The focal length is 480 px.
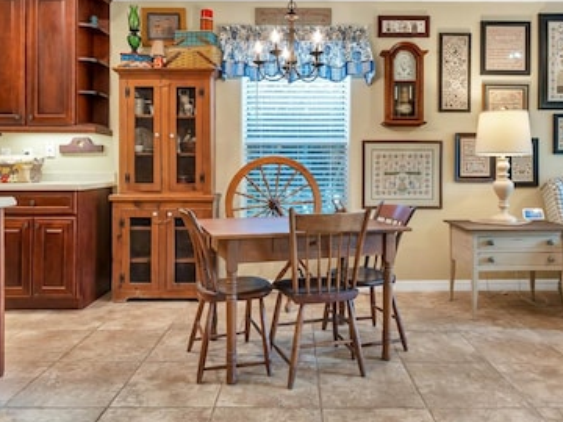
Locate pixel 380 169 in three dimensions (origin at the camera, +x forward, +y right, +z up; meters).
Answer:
(4.10, 0.86, 0.37)

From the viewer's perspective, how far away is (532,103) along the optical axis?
13.2 ft

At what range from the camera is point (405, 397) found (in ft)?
7.48

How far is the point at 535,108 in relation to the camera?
13.2 feet

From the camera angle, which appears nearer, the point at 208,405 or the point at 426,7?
the point at 208,405

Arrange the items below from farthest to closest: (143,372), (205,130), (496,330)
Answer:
(205,130)
(496,330)
(143,372)

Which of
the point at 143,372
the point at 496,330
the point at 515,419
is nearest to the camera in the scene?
the point at 515,419

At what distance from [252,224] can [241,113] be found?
5.23 ft

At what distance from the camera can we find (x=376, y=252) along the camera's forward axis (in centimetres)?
269

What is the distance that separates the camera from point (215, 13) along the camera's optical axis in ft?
13.2

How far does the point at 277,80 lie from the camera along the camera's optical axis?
4091 mm

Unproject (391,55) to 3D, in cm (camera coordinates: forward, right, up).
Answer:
(390, 93, 132)

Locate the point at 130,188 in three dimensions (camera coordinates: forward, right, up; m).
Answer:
(3.86, -1.20, 0.19)

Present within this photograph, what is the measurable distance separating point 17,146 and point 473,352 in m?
3.89

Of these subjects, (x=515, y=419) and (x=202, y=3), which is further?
(x=202, y=3)

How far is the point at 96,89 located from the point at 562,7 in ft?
13.3

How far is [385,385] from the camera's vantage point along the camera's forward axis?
2.41 meters

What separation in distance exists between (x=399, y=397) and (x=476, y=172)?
2.46 meters

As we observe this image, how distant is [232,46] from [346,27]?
3.22 ft

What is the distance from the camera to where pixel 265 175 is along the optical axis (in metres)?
4.05

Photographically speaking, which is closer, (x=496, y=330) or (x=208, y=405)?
(x=208, y=405)

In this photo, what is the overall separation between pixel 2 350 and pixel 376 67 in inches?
129

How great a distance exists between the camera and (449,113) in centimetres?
405
